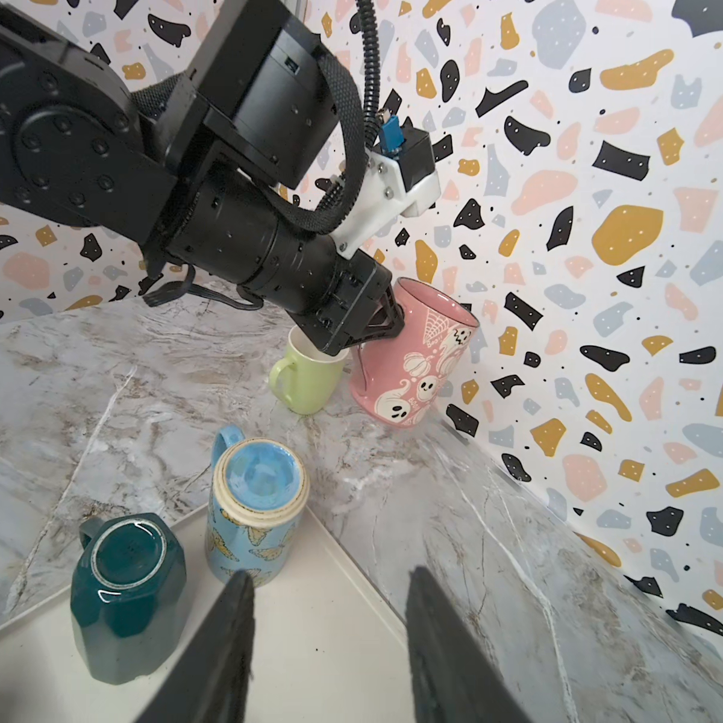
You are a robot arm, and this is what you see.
Dragging the mouse pointer from the blue mug near <258, 500> to the teal mug near <129, 611> in this image, which way would it move, left or right?
left
In an unaltered print of this photo, which half, right or left, should you tell a friend to check for the teal mug near <129, 611>?
left
Suppose a light puff of air blows the blue mug near <258, 500> slightly toward the camera's right. Do the blue mug near <258, 500> and the pink mug near <402, 367> end up further apart or closer together?
closer together
